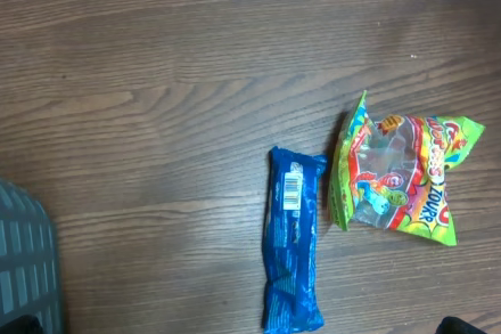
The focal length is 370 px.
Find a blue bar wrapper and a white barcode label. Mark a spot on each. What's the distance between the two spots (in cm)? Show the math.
Blue bar wrapper: at (292, 317), depth ≈ 36.8 cm
White barcode label: at (294, 177), depth ≈ 37.0 cm
Gap across the image ≈ 13.9 cm
Depth gap = 37.0 − 36.8 = 0.2 cm
Straight-line distance = √(gap across the image² + depth gap²) = √(13.9² + 0.2²) = 13.9 cm
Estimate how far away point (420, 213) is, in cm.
36.9
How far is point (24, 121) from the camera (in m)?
0.385
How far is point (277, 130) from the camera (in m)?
0.400
